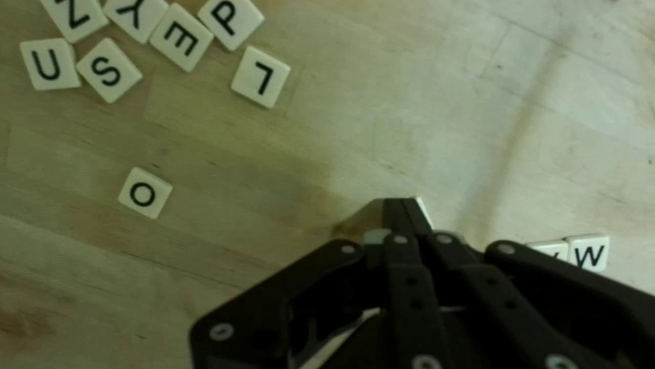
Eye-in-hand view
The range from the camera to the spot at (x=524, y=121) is 6.4 inches.
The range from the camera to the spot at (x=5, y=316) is 7.7 inches.
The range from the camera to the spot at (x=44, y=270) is 7.4 inches.
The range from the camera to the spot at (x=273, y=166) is 6.6 inches.
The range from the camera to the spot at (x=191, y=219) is 7.0 inches.
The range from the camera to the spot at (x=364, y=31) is 5.9 inches.
